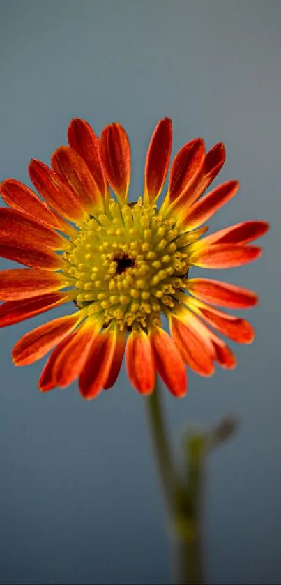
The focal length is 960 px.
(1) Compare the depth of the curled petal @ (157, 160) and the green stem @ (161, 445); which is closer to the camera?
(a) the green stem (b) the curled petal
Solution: (a)
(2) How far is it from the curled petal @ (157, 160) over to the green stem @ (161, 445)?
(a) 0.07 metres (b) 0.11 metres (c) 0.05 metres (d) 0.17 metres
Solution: (c)
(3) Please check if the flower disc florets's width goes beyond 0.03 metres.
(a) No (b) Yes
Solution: (a)
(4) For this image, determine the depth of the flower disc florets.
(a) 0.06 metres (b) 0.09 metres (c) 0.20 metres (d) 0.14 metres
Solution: (d)
